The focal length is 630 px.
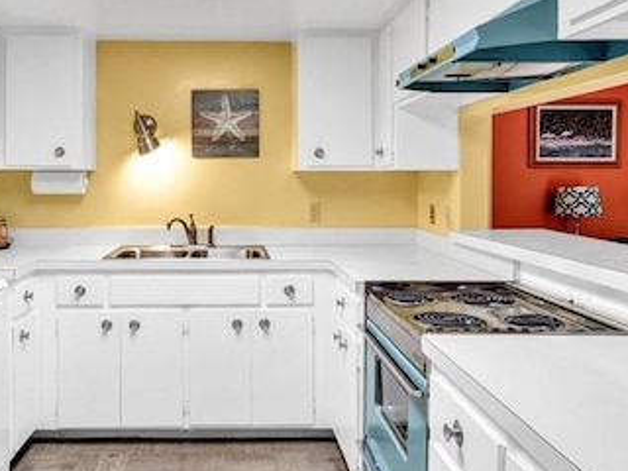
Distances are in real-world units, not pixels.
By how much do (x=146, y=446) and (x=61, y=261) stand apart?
1.01m

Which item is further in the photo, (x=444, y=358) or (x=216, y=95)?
(x=216, y=95)

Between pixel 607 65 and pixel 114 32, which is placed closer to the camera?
pixel 607 65

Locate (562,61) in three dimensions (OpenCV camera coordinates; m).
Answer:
(0.73, -0.52, 1.95)

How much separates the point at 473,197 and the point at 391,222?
785 millimetres

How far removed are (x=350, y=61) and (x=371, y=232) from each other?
103 centimetres

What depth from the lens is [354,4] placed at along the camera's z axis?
286 centimetres

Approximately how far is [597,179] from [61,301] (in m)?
2.87

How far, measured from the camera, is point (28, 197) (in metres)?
3.57

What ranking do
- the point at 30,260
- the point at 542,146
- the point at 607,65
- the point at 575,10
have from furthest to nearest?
the point at 542,146, the point at 30,260, the point at 607,65, the point at 575,10

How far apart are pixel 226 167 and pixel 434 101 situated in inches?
52.6

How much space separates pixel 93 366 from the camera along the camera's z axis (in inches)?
121

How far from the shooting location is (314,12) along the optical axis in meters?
2.98

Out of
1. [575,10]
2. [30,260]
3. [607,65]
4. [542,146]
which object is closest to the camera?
[575,10]

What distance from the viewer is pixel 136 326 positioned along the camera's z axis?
10.1 ft

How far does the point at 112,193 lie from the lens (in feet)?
12.0

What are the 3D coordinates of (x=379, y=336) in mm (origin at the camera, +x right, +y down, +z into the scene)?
(221, 350, 2302)

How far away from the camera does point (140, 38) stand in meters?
3.50

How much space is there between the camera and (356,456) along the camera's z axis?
270cm

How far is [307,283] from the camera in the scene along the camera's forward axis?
321 centimetres

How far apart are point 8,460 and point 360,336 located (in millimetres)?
1596

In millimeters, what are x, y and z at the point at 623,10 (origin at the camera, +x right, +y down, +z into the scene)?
(601, -445, 1300)

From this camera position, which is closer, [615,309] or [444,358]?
[444,358]
